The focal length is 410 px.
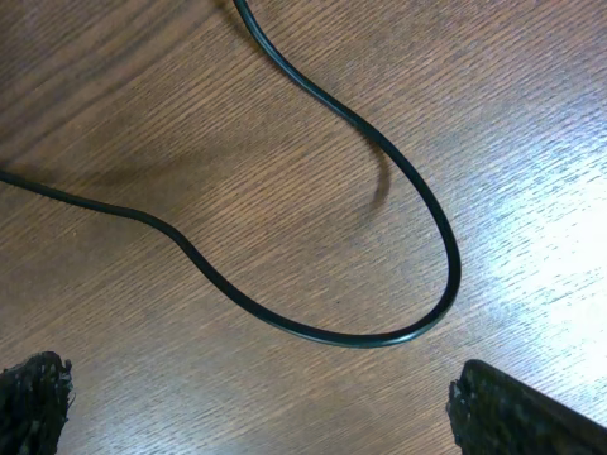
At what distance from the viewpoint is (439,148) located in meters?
0.191

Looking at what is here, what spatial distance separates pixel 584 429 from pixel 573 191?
15.8cm

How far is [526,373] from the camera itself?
0.701 ft

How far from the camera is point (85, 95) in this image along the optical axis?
183 millimetres

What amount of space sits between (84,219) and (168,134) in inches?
2.41

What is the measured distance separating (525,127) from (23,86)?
0.759ft

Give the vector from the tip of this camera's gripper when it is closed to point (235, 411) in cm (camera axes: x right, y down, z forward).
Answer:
(-2.7, 6.4, 12.3)

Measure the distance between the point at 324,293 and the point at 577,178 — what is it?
4.91 inches

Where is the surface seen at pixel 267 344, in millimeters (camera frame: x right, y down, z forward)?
(-19, 60, 209)

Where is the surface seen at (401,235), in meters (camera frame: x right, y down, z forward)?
(0.046, 0.004, 0.199)

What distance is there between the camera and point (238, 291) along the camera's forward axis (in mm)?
202

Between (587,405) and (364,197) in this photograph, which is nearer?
(364,197)

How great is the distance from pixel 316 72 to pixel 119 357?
6.88 inches

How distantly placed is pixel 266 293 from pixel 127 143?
9.9 centimetres

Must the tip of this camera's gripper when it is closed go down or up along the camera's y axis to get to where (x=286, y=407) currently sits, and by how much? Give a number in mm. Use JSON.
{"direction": "down", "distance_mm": 61}

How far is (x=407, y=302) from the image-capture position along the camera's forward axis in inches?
8.09

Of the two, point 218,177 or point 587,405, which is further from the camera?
point 587,405

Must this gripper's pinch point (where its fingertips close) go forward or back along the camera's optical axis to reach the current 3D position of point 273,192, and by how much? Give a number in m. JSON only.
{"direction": "forward", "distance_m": 0.099}

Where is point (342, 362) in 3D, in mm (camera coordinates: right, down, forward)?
(19, 69, 212)

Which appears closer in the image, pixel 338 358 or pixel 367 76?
pixel 367 76

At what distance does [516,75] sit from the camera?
0.185m

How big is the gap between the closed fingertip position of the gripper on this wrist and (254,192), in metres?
0.112

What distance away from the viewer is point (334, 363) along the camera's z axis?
0.695ft

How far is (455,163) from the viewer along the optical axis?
0.192 meters

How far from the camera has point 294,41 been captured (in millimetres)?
180
